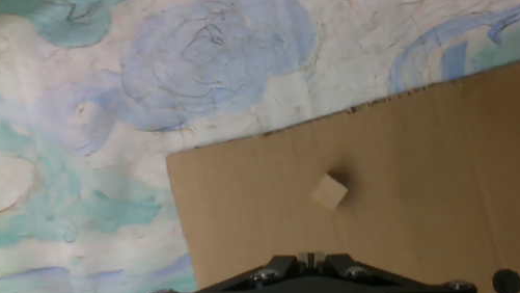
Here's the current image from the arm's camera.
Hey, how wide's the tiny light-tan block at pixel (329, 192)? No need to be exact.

20 mm.

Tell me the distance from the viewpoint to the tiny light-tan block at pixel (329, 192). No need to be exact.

342 mm.

